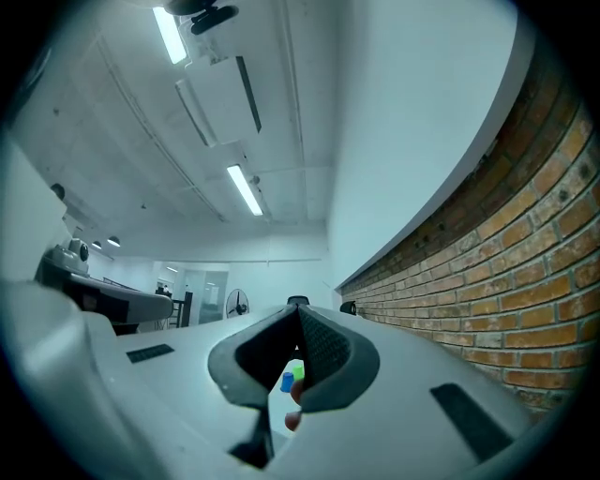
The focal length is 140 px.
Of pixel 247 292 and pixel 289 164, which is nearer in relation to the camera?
pixel 289 164

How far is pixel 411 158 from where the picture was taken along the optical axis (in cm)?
44.4

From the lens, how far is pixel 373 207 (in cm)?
87.3

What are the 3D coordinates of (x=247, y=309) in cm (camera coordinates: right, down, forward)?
(-105.7, 145.5, 255.2)

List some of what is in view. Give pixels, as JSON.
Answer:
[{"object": "blue cup", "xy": [287, 381]}]

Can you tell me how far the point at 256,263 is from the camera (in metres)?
3.308

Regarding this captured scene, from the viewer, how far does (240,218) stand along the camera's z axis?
12.672 ft

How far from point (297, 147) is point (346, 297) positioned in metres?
2.626

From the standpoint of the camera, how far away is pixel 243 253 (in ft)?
11.328

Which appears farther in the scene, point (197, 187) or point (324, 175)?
point (197, 187)

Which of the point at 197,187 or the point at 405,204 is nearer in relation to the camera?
the point at 405,204

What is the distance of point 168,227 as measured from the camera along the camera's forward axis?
4064 mm

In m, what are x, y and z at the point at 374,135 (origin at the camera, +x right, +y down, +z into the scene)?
(0.452, -0.618, 0.694)

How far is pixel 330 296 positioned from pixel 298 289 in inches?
27.34

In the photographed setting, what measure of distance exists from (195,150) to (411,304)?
3372mm

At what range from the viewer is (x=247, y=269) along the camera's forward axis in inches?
128.51

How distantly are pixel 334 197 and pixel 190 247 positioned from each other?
4.197 meters

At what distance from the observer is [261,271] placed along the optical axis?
10.541 ft
